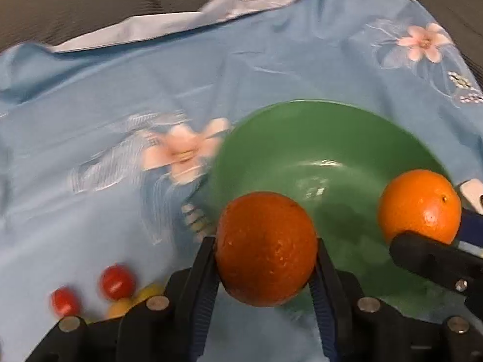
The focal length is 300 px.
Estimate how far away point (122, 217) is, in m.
0.266
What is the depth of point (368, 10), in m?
0.608
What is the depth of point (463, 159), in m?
0.391
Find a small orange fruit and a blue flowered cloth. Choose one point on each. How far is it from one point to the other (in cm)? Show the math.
Small orange fruit: pixel (267, 243), depth ≈ 9.1 cm
Blue flowered cloth: pixel (32, 167), depth ≈ 28.3 cm
Gap across the image ≈ 28.4 cm
Depth gap = 28.3 - 9.1 = 19.2 cm
Distance = sqrt(gap across the image^2 + depth gap^2) = sqrt(28.4^2 + 19.2^2) = 34.3 cm
